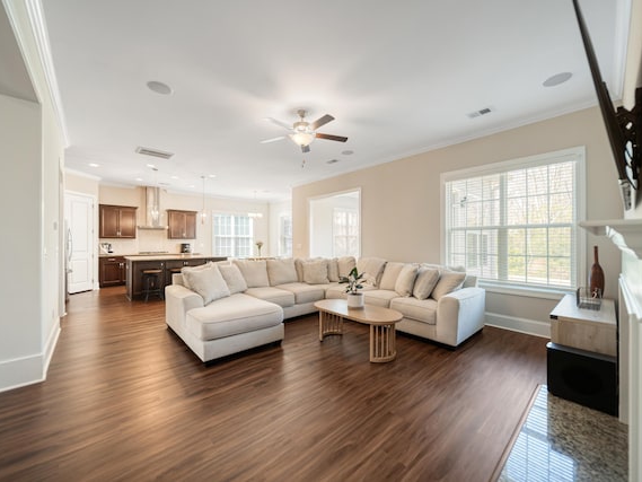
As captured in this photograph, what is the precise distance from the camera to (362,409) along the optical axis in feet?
6.89

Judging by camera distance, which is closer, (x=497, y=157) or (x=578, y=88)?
(x=578, y=88)

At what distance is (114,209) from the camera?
756 centimetres

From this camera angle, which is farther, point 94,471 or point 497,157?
point 497,157

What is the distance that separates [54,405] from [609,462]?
12.5 ft

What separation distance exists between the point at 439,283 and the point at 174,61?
3895mm

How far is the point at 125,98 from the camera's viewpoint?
3.16 metres

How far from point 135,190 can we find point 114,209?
0.84 metres

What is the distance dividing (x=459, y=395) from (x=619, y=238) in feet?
5.83

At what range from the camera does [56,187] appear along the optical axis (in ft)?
11.7

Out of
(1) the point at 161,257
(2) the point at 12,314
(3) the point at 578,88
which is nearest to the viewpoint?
(2) the point at 12,314

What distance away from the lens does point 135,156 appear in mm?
5302

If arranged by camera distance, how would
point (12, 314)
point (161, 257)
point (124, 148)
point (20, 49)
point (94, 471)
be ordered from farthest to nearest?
point (161, 257), point (124, 148), point (12, 314), point (20, 49), point (94, 471)

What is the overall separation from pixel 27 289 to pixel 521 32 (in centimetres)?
468

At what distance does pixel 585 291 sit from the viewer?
9.56ft

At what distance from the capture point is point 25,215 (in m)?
2.42

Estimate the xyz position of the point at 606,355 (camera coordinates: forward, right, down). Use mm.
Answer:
(2143, 2224, 888)

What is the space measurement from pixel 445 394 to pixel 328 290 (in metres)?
2.64

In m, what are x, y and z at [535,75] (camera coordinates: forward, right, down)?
(2.72, 2.12, -1.64)

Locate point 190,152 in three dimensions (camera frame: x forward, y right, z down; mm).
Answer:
(5086, -2426, -1630)

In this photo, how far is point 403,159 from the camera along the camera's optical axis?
5.11m

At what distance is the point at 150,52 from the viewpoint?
2377 millimetres

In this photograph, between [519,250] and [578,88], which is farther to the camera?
[519,250]
